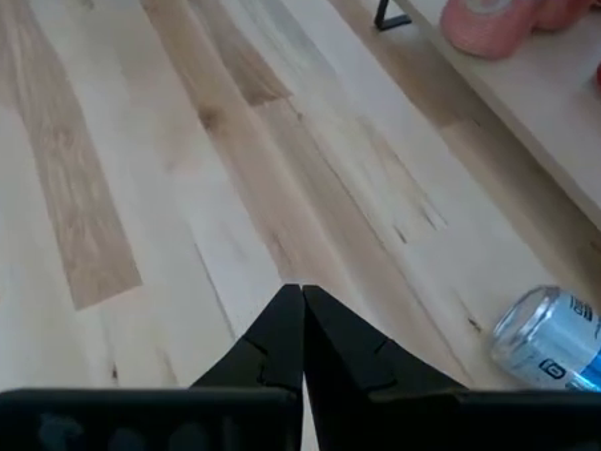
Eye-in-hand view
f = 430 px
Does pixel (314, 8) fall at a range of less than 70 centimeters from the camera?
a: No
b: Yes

b

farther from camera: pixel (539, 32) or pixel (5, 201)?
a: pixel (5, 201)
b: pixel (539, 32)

b

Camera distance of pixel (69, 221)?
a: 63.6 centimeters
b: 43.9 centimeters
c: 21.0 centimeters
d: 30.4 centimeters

d

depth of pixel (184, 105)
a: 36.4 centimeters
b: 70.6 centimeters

a

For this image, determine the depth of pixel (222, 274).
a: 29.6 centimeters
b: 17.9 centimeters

a

